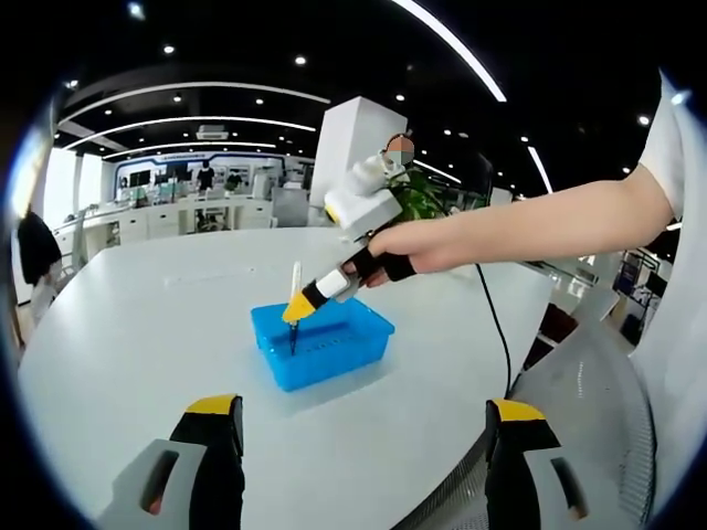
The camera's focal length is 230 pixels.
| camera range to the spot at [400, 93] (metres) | 2.32 |
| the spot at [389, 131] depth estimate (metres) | 2.86 |
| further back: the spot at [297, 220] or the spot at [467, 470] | spot at [297, 220] |
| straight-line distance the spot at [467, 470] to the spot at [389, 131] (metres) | 3.65 |
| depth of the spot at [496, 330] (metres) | 0.46 |
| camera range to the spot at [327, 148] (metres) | 3.09 |
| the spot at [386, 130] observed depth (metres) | 2.83 |
